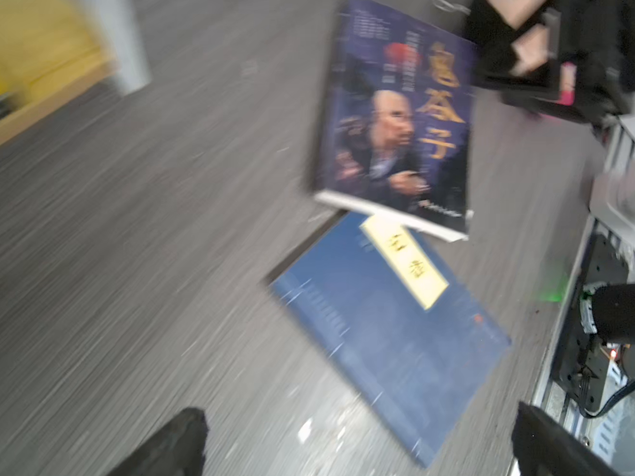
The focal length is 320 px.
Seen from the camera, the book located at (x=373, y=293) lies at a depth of 0.265 m.
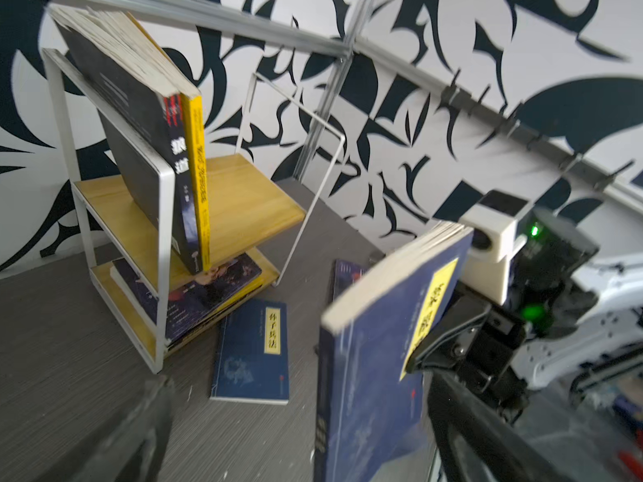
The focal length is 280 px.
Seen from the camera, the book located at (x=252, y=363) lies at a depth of 0.494 m.
